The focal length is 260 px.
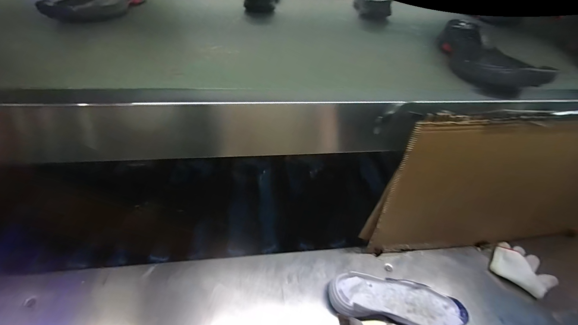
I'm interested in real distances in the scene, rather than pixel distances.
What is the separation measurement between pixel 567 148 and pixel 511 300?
0.531m

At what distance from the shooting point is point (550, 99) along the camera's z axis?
0.414 m

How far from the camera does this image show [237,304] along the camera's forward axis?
553 mm

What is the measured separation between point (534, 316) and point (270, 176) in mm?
750

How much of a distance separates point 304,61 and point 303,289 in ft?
1.653

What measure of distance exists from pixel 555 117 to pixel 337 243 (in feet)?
1.708

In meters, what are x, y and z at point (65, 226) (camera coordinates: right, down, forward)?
(-0.591, 0.168, 0.684)

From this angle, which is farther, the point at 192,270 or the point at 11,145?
the point at 192,270

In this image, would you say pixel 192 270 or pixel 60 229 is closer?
pixel 192 270

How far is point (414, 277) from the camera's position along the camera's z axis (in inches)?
24.73

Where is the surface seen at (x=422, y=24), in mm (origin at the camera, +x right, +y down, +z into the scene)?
(374, -386, 722)

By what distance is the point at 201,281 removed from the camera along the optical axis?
0.580 metres

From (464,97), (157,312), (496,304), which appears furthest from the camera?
(496,304)

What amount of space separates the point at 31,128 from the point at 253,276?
495 mm

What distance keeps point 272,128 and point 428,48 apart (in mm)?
464

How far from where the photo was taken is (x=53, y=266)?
65.6 centimetres

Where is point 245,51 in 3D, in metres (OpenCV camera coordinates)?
(-0.088, -0.221, 0.516)

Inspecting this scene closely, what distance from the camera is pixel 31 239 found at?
649 mm

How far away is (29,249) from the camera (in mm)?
643

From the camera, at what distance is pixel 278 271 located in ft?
1.994

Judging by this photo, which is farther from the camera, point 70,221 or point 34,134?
point 70,221

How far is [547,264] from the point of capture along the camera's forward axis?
0.885m

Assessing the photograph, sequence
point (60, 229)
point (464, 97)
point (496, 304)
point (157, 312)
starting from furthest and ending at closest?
point (60, 229)
point (496, 304)
point (157, 312)
point (464, 97)
